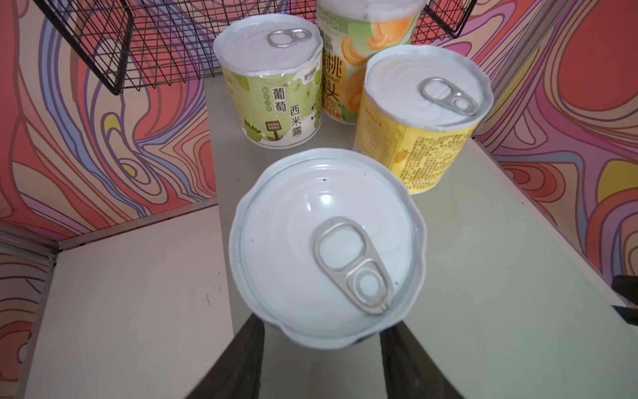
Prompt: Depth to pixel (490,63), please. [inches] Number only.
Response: 22.7

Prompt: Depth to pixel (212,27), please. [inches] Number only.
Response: 13.2

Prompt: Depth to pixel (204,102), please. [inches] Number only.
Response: 16.4

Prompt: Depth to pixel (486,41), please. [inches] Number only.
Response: 20.6

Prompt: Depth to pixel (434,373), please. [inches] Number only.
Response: 2.4

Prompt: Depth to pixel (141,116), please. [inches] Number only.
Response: 15.6

